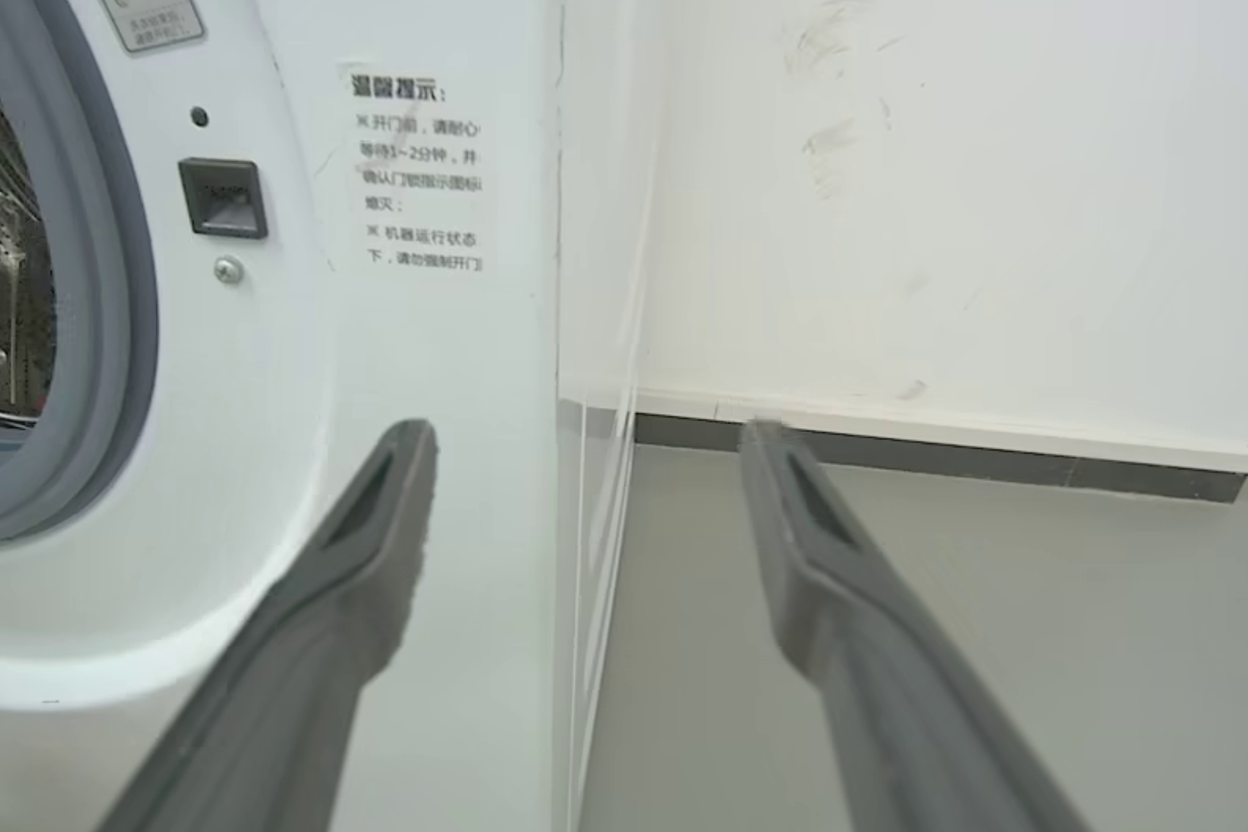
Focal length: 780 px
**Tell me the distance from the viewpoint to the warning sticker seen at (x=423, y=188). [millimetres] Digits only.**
190

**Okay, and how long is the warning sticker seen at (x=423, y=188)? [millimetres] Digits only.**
48

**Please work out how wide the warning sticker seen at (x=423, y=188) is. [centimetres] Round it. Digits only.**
3

